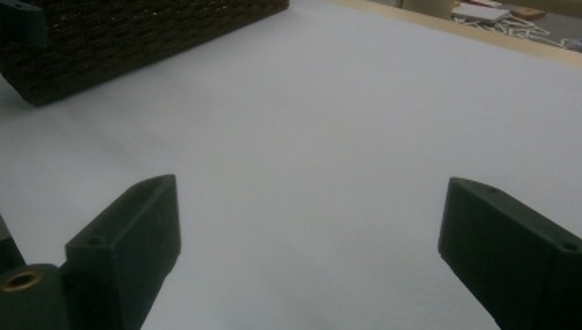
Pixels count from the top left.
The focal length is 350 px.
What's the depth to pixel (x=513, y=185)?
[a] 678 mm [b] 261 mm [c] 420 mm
[b] 261 mm
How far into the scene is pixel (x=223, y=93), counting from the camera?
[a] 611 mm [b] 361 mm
[b] 361 mm
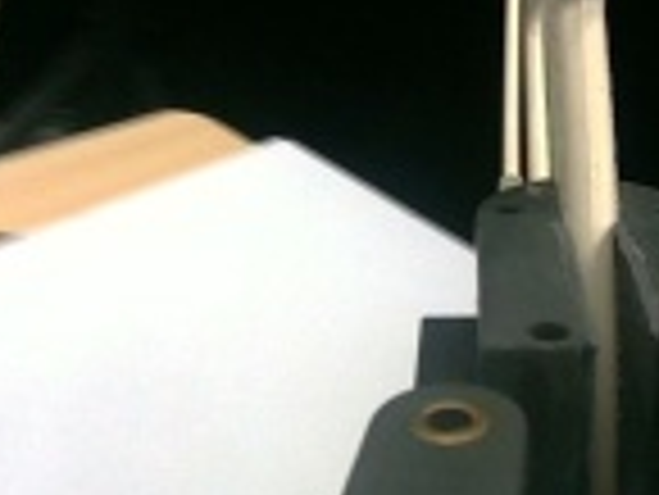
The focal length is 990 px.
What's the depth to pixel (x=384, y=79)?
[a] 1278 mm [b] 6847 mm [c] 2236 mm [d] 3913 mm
[a] 1278 mm
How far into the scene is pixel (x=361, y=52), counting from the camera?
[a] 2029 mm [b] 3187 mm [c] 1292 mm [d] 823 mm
[c] 1292 mm
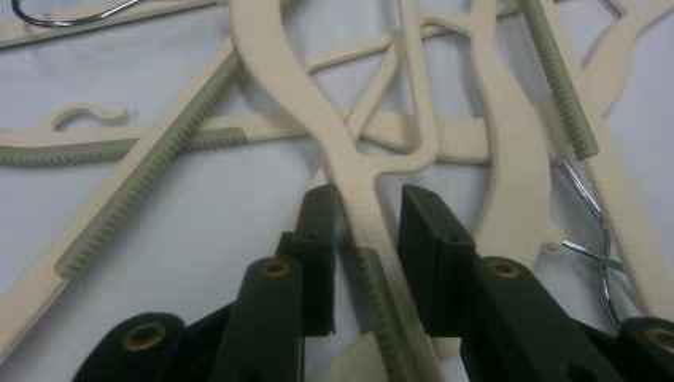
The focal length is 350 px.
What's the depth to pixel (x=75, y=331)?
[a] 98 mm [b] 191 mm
[a] 98 mm
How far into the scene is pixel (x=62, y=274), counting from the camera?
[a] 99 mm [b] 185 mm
[a] 99 mm
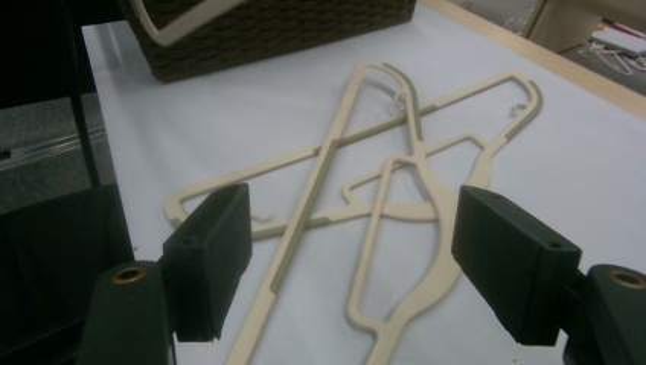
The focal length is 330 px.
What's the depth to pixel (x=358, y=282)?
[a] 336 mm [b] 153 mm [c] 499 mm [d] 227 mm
[d] 227 mm
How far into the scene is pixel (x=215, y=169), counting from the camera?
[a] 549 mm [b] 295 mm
[b] 295 mm
